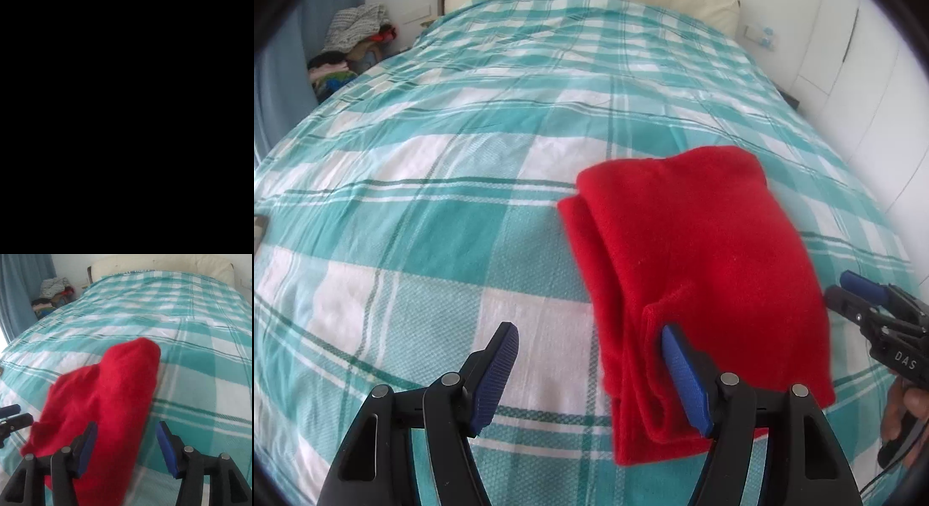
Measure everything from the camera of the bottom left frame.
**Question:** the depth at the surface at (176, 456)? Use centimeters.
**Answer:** approximately 6.6 cm

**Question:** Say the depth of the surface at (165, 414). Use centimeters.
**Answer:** approximately 17.2 cm

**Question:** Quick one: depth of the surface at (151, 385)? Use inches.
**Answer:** approximately 7.1 in

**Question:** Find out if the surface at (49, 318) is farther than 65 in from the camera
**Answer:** no

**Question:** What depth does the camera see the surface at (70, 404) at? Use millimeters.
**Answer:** approximately 179 mm

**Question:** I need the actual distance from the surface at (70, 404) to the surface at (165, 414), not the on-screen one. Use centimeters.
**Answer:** approximately 13.8 cm

